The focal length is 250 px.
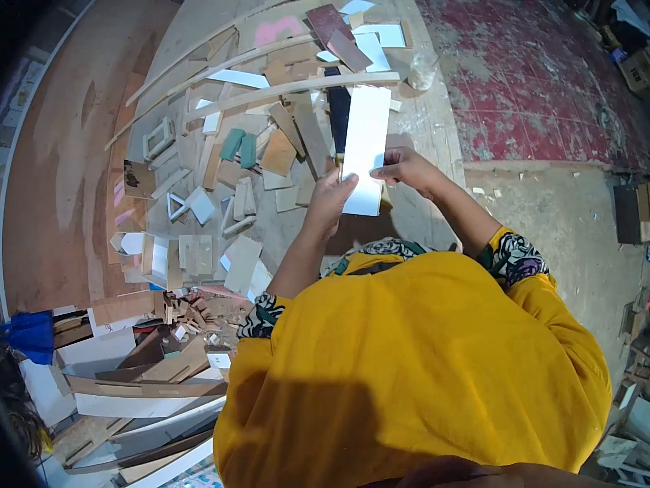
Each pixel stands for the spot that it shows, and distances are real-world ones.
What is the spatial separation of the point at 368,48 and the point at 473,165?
836 mm

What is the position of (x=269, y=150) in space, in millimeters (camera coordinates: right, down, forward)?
(-140, -231, 579)

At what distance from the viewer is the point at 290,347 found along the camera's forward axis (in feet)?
0.783

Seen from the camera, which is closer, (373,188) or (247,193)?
(373,188)

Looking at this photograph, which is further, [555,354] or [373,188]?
[373,188]

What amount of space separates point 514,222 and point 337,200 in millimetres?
1263

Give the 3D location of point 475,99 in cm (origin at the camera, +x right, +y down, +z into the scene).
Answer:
(78.5, -80.5, 100.8)

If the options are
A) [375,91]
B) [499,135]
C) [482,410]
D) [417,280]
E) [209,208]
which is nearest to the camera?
[482,410]

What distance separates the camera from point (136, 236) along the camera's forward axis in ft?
2.018

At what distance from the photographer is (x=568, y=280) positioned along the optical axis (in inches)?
40.86

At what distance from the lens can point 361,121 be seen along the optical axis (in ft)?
1.221

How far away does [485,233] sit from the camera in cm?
31.8

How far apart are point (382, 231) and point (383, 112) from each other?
10.97 inches

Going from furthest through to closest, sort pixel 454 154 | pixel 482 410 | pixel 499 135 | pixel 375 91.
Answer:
pixel 499 135
pixel 454 154
pixel 375 91
pixel 482 410

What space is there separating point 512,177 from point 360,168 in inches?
48.16

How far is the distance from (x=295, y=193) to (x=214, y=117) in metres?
0.349

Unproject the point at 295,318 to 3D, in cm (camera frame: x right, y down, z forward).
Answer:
(-3.4, 8.3, 27.2)

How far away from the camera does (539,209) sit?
1.078 metres

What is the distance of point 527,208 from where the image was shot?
42.63 inches

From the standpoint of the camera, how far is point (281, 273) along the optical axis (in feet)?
1.259

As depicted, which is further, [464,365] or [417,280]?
[417,280]

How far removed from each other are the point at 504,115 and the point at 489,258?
4.099 feet

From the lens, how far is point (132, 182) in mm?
586
